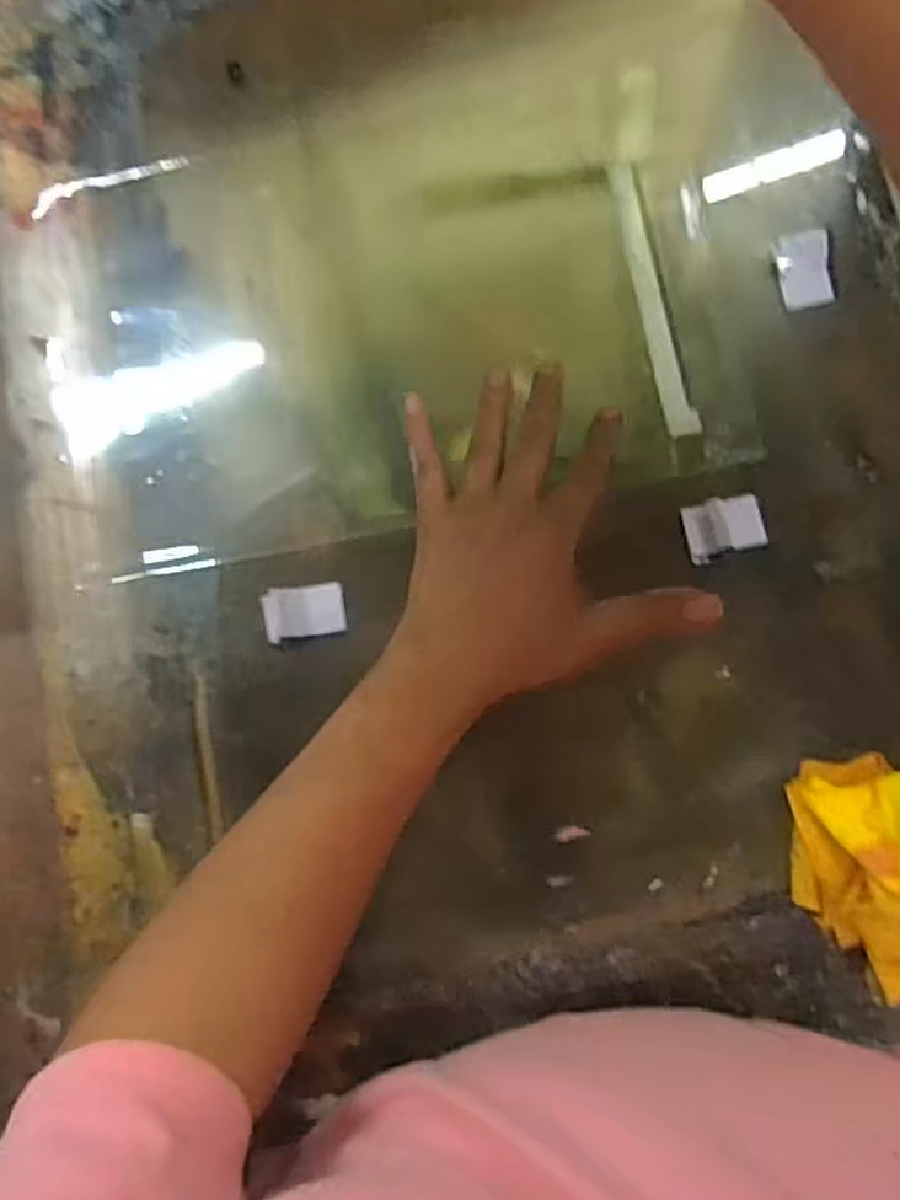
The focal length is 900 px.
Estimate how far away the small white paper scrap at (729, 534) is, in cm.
47.8
